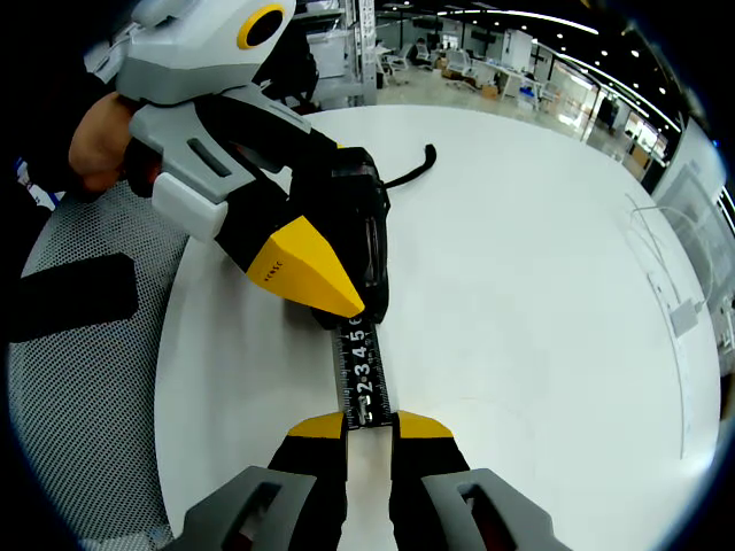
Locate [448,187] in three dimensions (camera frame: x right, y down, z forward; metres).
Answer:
(0.079, -0.105, 0.220)

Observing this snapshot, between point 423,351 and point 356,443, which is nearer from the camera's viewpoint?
point 356,443

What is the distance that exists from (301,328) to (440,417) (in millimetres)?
106

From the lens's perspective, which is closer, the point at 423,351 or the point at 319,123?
the point at 423,351

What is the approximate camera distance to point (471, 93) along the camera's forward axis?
7.807ft

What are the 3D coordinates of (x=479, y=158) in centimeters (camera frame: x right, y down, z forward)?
(13.7, -16.7, 25.1)

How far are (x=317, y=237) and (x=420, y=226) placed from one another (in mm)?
116

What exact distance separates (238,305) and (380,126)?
320 mm

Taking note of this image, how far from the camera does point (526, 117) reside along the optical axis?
2.096 metres

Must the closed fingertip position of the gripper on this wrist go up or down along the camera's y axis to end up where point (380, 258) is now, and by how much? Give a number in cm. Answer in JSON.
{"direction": "up", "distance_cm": 7.9}

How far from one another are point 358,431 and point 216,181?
14.5 centimetres

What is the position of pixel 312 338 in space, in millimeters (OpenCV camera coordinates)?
(-37, 30, 155)

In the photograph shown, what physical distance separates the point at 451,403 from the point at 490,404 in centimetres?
2.6

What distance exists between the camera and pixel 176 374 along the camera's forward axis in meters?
0.139

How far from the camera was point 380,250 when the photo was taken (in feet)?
0.399

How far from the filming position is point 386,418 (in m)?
0.108

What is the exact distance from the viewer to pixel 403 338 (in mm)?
152

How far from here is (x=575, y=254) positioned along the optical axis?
0.589 feet

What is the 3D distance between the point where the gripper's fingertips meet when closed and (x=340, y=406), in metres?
0.021

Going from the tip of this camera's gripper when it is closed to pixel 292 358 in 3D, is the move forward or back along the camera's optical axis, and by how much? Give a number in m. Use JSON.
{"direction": "forward", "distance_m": 0.023}

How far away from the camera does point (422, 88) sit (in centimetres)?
239.1

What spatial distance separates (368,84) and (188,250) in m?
0.964

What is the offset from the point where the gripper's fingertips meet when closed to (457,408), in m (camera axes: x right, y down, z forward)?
(0.048, 0.008, 0.002)

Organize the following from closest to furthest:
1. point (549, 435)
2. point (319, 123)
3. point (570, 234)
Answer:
point (549, 435), point (570, 234), point (319, 123)

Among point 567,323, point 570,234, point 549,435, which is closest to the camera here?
point 549,435

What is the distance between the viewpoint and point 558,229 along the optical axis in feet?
0.640

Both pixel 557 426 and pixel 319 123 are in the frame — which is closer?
pixel 557 426
